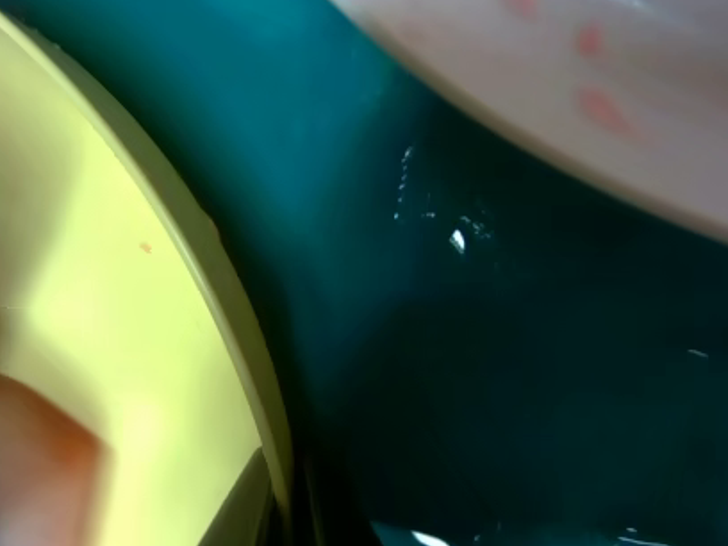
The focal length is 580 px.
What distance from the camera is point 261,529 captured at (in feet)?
0.214

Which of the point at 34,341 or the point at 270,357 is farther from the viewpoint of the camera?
the point at 34,341

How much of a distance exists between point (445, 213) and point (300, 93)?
1.08 inches

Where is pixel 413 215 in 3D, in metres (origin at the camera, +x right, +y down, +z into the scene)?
(0.007, -0.008, 0.084)

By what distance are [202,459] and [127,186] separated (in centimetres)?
5.3

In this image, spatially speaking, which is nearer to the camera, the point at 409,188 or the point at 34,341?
the point at 409,188

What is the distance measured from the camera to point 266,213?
0.091 metres

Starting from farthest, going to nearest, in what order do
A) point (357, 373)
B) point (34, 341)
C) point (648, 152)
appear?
point (34, 341) → point (357, 373) → point (648, 152)

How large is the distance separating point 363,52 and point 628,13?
0.032 m

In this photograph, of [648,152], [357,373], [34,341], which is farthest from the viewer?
[34,341]

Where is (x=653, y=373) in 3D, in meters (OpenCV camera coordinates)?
(0.037, 0.013, 0.079)

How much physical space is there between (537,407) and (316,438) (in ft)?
0.116

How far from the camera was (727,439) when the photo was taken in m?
0.079

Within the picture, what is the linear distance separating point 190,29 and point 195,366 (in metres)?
0.058

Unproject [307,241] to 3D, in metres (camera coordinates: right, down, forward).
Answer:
(-0.009, -0.005, 0.090)

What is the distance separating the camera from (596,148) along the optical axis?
7.2 centimetres

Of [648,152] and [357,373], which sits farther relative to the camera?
[357,373]

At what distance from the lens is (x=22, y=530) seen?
0.364 ft

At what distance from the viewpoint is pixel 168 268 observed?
0.331ft

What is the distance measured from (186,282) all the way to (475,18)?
2.44 inches

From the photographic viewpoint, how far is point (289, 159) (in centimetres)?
8.8

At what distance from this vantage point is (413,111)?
0.080 meters

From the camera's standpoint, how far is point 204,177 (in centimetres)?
9.3
